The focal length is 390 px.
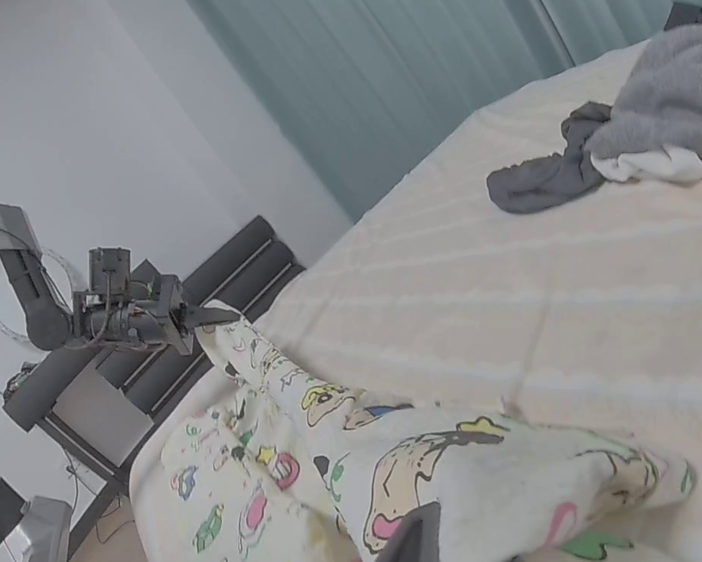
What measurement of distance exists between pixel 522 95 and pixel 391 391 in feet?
3.57

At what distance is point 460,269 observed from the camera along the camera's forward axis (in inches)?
16.18

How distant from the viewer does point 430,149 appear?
1.92 meters

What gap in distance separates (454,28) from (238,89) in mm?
1381

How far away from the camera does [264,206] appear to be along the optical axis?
2.35 meters

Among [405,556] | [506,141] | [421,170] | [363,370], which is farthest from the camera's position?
[421,170]

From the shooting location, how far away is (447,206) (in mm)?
617

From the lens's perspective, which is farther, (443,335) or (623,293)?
(443,335)

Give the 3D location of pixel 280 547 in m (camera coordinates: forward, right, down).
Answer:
(0.208, -0.048, 0.155)

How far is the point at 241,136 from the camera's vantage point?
7.488 ft

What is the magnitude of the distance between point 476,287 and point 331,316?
0.25m

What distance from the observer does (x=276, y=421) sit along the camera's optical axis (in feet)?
1.21

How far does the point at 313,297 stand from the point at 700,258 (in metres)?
0.58

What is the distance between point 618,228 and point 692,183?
79 mm

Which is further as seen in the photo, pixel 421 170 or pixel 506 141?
pixel 421 170

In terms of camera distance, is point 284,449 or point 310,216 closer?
point 284,449

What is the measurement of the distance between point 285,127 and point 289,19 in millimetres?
664

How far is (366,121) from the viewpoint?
6.712 ft

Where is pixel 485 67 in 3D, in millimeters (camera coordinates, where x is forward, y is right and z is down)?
(1448, 520, -885)

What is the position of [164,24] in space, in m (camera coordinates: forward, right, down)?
(2.028, -1.137, -1.460)

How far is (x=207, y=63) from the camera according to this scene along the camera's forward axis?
2.17 m

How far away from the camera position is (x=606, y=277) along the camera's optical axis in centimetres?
24.6

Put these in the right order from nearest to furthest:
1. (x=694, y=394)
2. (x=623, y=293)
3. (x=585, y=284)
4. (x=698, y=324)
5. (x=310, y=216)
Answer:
(x=694, y=394), (x=698, y=324), (x=623, y=293), (x=585, y=284), (x=310, y=216)
